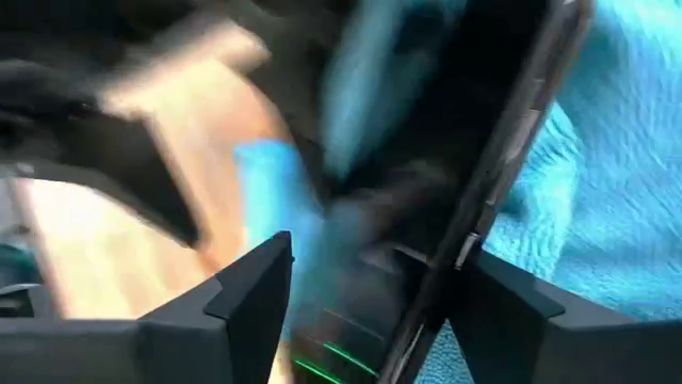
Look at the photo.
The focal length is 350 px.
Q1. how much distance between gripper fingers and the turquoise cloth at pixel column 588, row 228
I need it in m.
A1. 0.075 meters

